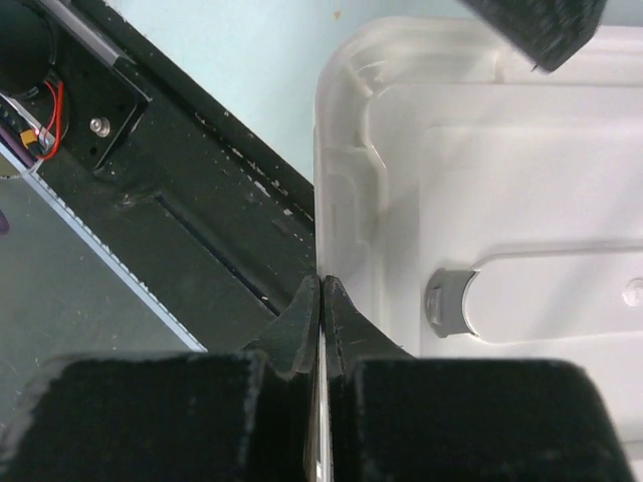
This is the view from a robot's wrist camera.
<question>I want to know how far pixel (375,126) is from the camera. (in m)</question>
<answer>0.155 m.</answer>
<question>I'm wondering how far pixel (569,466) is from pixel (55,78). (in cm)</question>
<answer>37.2 cm.</answer>
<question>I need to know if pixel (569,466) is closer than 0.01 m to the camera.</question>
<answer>No.</answer>
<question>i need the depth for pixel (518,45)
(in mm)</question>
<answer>90 mm.</answer>
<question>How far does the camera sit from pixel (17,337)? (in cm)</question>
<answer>33.7 cm.</answer>
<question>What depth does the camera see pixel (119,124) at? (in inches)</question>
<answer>11.5 in.</answer>
